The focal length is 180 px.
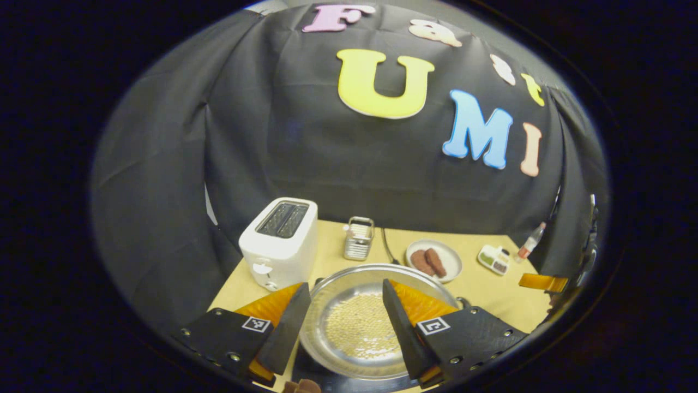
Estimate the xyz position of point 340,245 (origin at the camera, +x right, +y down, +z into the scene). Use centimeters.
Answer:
(-2.6, 17.0, 55.2)

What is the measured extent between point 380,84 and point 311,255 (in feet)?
2.04

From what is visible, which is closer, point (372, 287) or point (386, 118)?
point (372, 287)

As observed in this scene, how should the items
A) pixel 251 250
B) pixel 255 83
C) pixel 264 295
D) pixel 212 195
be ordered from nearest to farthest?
pixel 251 250 < pixel 264 295 < pixel 255 83 < pixel 212 195

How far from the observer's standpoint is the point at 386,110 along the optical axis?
1.573 ft

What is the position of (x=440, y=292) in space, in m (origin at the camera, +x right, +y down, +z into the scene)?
(0.170, 0.193, 0.245)

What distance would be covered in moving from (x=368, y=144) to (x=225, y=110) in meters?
0.57

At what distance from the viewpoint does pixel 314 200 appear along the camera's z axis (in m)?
0.65

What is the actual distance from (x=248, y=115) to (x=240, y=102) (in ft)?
0.25

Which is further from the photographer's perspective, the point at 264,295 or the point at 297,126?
the point at 297,126

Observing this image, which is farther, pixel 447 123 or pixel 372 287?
pixel 447 123

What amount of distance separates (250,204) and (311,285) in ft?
1.57

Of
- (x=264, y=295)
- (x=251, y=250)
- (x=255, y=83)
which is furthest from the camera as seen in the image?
(x=255, y=83)

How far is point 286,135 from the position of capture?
1.727ft

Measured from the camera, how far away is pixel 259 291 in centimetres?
34.4

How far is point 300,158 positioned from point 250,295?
509mm

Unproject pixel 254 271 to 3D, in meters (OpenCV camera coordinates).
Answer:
(-0.194, 0.170, 0.300)

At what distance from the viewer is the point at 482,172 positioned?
0.58 meters

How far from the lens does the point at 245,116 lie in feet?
1.57

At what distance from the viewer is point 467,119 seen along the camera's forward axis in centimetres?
47.1

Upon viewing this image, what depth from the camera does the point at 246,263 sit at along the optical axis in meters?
0.41

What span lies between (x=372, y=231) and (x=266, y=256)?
309 millimetres

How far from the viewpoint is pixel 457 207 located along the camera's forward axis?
0.66 m
